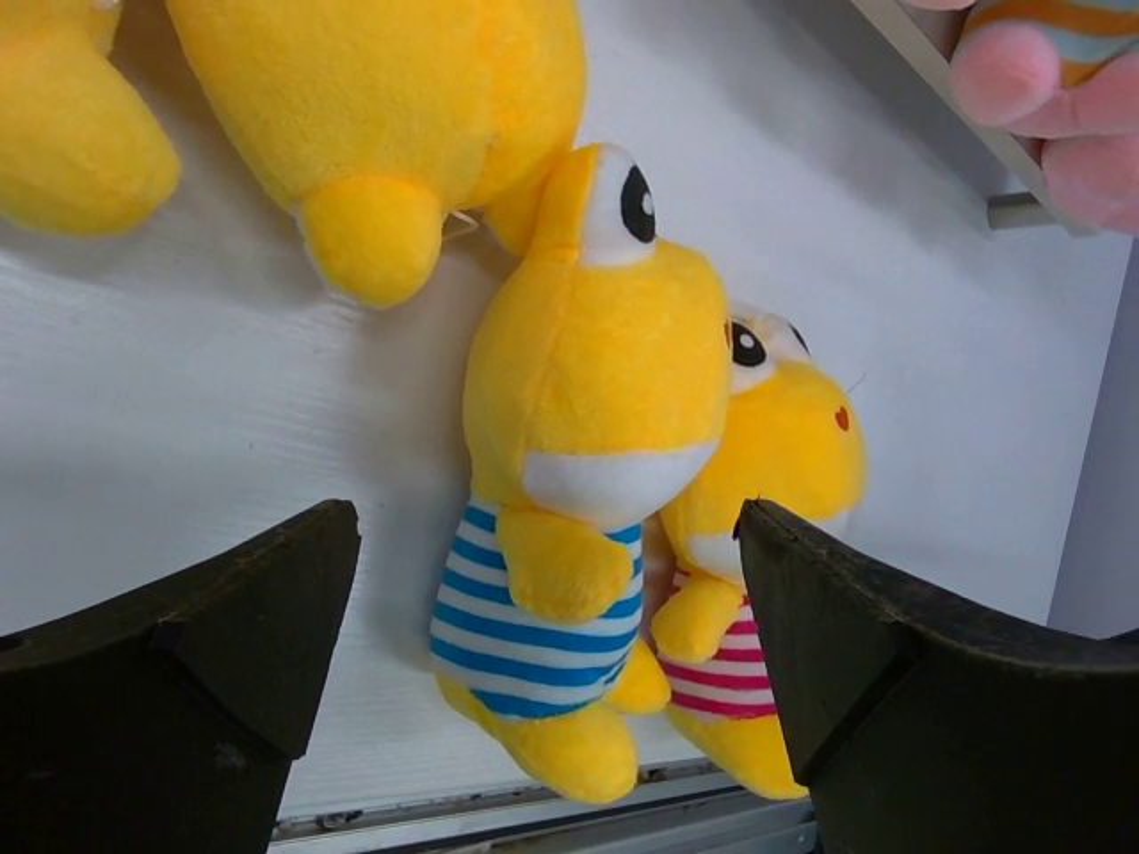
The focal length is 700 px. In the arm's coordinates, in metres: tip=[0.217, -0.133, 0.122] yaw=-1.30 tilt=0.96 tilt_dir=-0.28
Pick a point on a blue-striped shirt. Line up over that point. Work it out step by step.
Blue-striped shirt: pixel (531, 668)
Going straight down, the gripper lands at: (356, 453)
Error right in the picture ≈ 0.031 m
Error up in the picture ≈ -0.065 m
Picture right, in the arm's axes = (cos(yaw), sin(yaw)) = (cos(-1.30), sin(-1.30)) = (0.267, -0.964)
Picture up, in the arm's axes = (-sin(yaw), cos(yaw)) = (0.964, 0.267)
Move = error right · picture right + error up · picture up = 0.031 · (0.267, -0.964) + (-0.065) · (0.964, 0.267) = (-0.054, -0.047) m
Target = tip + move = (0.217, -0.133) + (-0.054, -0.047) = (0.163, -0.180) m
Distance to move = √((-0.054)² + (-0.047)²) = 0.072 m
Lined up already (within 0.02 m)? 0.072 ≥ 0.02, so no
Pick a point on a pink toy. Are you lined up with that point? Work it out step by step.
Pink toy: pixel (1045, 70)
Going straight down, the gripper lands at: (356, 453)
Error right in the picture ≈ 0.248 m
Error up in the picture ≈ 0.146 m
Picture right, in the arm's axes = (cos(yaw), sin(yaw)) = (cos(-1.30), sin(-1.30)) = (0.267, -0.964)
Picture up, in the arm's axes = (-sin(yaw), cos(yaw)) = (0.964, 0.267)
Move = error right · picture right + error up · picture up = 0.248 · (0.267, -0.964) + 0.146 · (0.964, 0.267) = (0.207, -0.200) m
Target = tip + move = (0.217, -0.133) + (0.207, -0.200) = (0.424, -0.333) m
Distance to move = √(0.207² + (-0.200)²) = 0.288 m
Lined up (within 0.02 m)? 0.288 ≥ 0.02, so no
